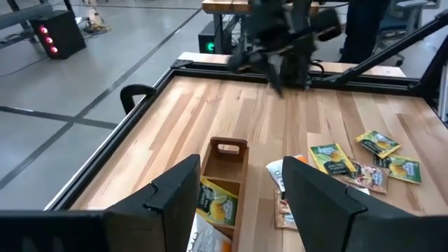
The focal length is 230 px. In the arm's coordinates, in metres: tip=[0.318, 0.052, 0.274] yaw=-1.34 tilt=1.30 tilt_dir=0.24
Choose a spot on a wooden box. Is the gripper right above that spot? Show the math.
Wooden box: pixel (225, 163)
Going straight down, the gripper lands: below the picture
Gap right in the picture ≈ -0.022 m
Gap up in the picture ≈ 0.249 m
Picture right, in the arm's axes = (cos(yaw), sin(yaw)) = (cos(-1.34), sin(-1.34)) = (0.229, -0.973)
Picture up, in the arm's axes = (-sin(yaw), cos(yaw)) = (0.973, 0.229)
Move = gap right · picture right + gap up · picture up = -0.022 · (0.229, -0.973) + 0.249 · (0.973, 0.229) = (0.237, 0.078) m
Target = tip + move = (0.318, 0.052) + (0.237, 0.078) = (0.555, 0.130) m
Distance to move = √(0.237² + 0.078²) = 0.250 m
Lined up (within 0.02 m)? 0.250 ≥ 0.02, so no
